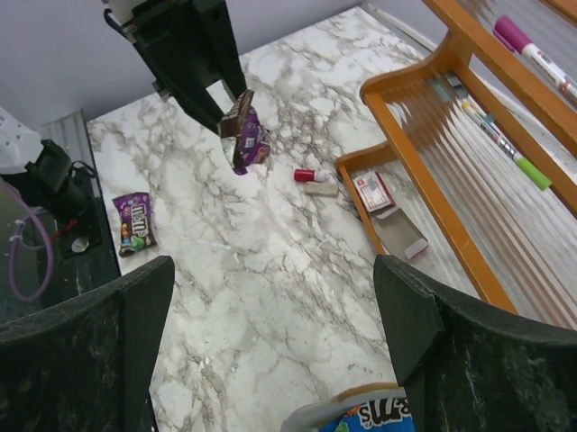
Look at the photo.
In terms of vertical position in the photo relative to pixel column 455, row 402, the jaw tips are further up.
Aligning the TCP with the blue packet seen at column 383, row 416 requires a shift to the right.
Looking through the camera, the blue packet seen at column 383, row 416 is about 0.289 m away.
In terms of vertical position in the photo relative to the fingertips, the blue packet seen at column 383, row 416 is further down.
